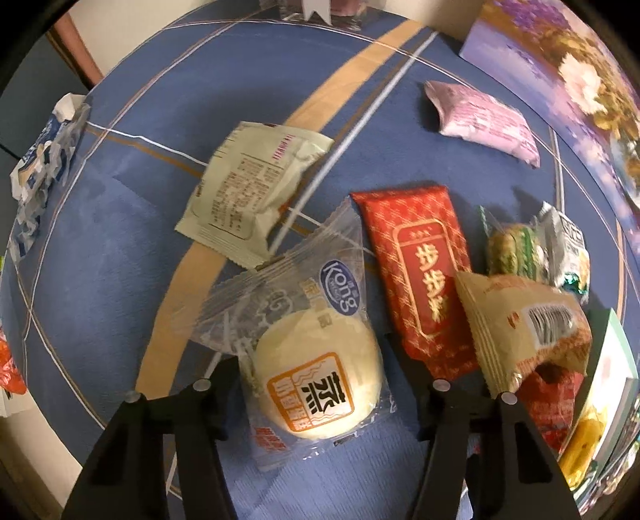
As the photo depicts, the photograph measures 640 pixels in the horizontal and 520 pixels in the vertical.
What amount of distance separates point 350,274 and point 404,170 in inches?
3.68

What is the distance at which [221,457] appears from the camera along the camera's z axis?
109 mm

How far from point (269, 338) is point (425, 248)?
0.294ft

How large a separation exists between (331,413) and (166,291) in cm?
11.2

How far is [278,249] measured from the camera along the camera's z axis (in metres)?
0.129

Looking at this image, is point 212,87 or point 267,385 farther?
point 212,87

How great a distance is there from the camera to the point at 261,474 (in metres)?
0.108

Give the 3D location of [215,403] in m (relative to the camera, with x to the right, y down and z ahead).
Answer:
(-0.035, 0.044, 0.070)

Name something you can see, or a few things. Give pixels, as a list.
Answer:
- clear-wrapped bun (315, 384)
- pale wall (132, 28)
- blue bench (100, 248)

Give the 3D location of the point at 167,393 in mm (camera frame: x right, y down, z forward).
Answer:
(-91, 72, 114)

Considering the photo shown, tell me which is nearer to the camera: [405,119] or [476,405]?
[476,405]

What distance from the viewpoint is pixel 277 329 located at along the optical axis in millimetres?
82

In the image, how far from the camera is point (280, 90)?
0.149 metres

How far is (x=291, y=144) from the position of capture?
0.394ft

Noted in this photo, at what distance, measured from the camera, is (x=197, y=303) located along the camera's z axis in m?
0.123

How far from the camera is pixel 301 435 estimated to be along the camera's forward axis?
8.0cm

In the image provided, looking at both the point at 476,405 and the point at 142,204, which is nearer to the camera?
the point at 476,405

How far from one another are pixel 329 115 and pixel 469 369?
185 millimetres
